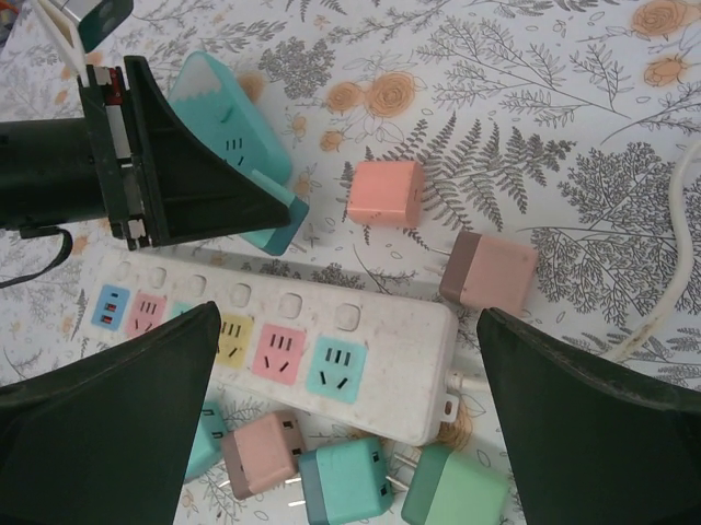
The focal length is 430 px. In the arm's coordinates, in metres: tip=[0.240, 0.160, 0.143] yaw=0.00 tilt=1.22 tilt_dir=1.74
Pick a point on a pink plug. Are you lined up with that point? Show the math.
Pink plug: at (385, 194)
Spot straight below the gripper: (425, 348)
Error right in the picture ≈ -0.022 m
Error up in the picture ≈ 0.099 m
Picture right, in the arm's axes = (cos(yaw), sin(yaw)) = (cos(0.00), sin(0.00)) = (1.000, 0.000)
Picture up, in the arm's axes = (-sin(yaw), cos(yaw)) = (0.000, 1.000)
Move = error right × picture right + error up × picture up = -0.022 × (1.000, 0.000) + 0.099 × (0.000, 1.000) = (-0.022, 0.099) m
New position = tip + move = (0.240, 0.160) + (-0.022, 0.099) = (0.218, 0.259) m
Distance to move = √((-0.022)² + 0.099²) = 0.101 m
Lined up (within 0.02 m)? 0.101 ≥ 0.02, so no
